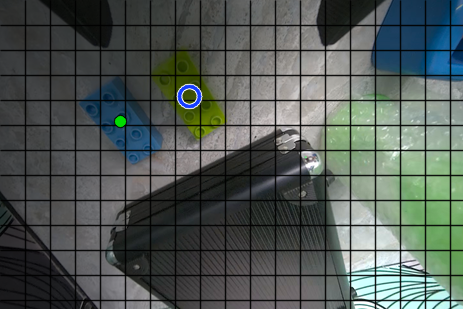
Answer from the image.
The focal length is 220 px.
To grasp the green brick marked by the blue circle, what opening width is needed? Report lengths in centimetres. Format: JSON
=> {"result_cm": 3.1}
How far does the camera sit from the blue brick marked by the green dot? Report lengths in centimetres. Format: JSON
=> {"result_cm": 17.8}
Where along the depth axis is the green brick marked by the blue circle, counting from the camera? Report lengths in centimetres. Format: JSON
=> {"result_cm": 17.7}
